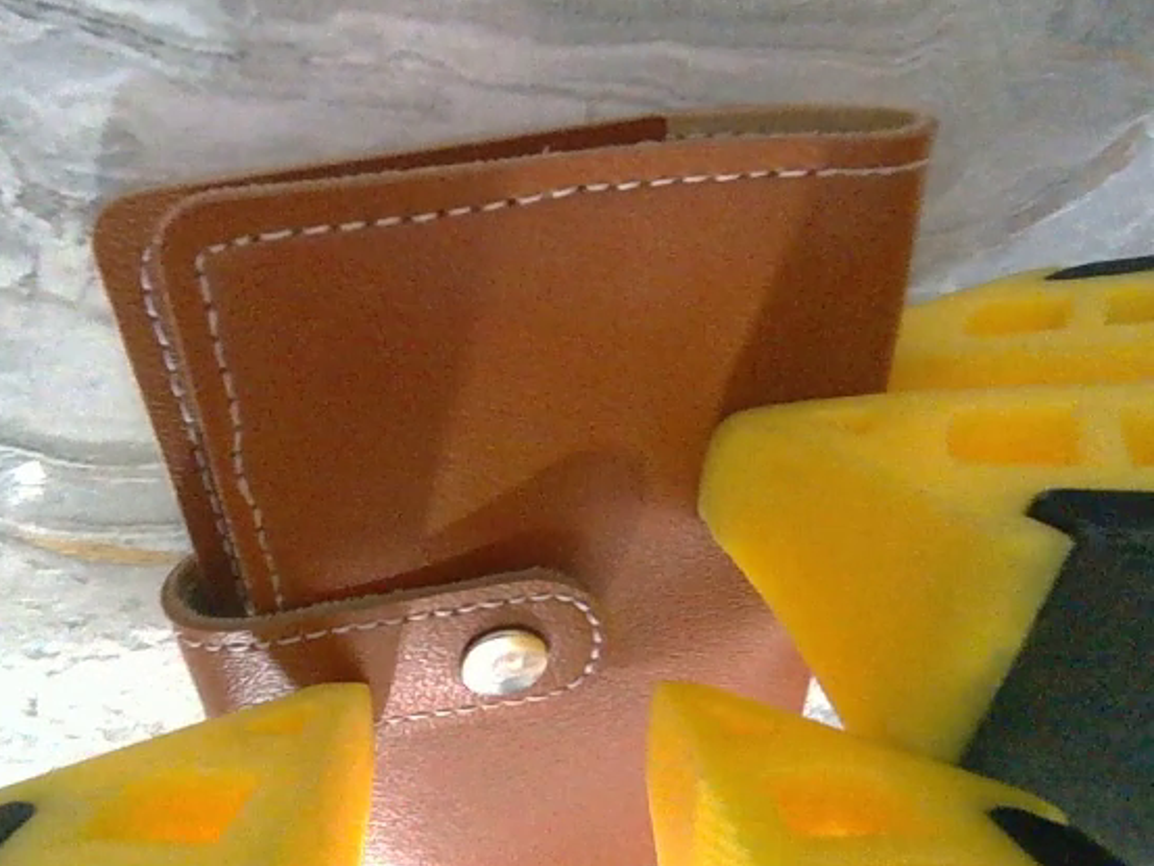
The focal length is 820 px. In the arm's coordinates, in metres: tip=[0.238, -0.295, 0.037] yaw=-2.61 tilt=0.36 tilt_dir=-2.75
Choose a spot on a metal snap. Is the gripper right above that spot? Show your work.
Metal snap: pixel (503, 658)
Spot straight below the gripper: (498, 706)
Error right in the image: about -0.001 m
Error up in the image: about 0.009 m
Image right, in the arm's axes = (cos(yaw), sin(yaw)) = (cos(-2.61), sin(-2.61)) = (-0.862, -0.507)
Image up, in the arm's axes = (-sin(yaw), cos(yaw)) = (0.507, -0.862)
Move = error right * image right + error up * image up = -0.001 * (-0.862, -0.507) + 0.009 * (0.507, -0.862) = (0.005, -0.007) m
Goal = tip + move = (0.238, -0.295) + (0.005, -0.007) = (0.243, -0.302) m
Distance to move = sqrt(0.005^2 + (-0.007)^2) = 0.009 m
Lined up (within 0.02 m)? 0.009 < 0.02, so yes
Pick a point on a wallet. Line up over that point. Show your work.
Wallet: pixel (529, 376)
Spot straight below the gripper: (498, 706)
Error right in the image: about 0.003 m
Error up in the image: about 0.041 m
Image right, in the arm's axes = (cos(yaw), sin(yaw)) = (cos(-2.61), sin(-2.61)) = (-0.862, -0.507)
Image up, in the arm's axes = (-sin(yaw), cos(yaw)) = (0.507, -0.862)
Move = error right * image right + error up * image up = 0.003 * (-0.862, -0.507) + 0.041 * (0.507, -0.862) = (0.018, -0.037) m
Goal = tip + move = (0.238, -0.295) + (0.018, -0.037) = (0.256, -0.332) m
Distance to move = sqrt(0.018^2 + (-0.037)^2) = 0.041 m
Lined up already (within 0.02 m)? 0.041 >= 0.02, so no
